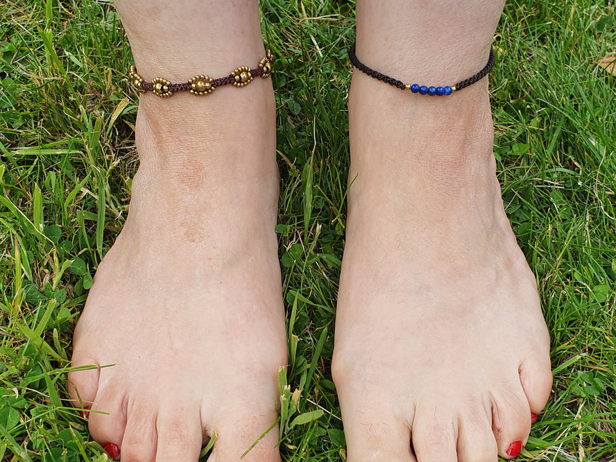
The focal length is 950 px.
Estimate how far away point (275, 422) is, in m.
0.411
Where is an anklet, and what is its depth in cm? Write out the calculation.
Pixel: (203, 80)
Opposite edges: (133, 86), (270, 71)
Size in pixels = √((270 − 133)² + (86 − 71)²) = 138 px
Physical size ≈ 6.0 cm
Distance = focal length × physical size / size in pixels = 950 × 6.0 / 138 = 41.3 cm
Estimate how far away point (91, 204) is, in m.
0.475
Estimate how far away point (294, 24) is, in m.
0.550
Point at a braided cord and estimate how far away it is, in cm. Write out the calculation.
Pixel: (411, 87)
Opposite edges: (352, 64), (485, 76)
Size in pixels = √((485 − 352)² + (76 − 64)²) = 134 px
Physical size ≈ 5.9 cm
Distance = focal length × physical size / size in pixels = 950 × 5.9 / 134 = 41.8 cm
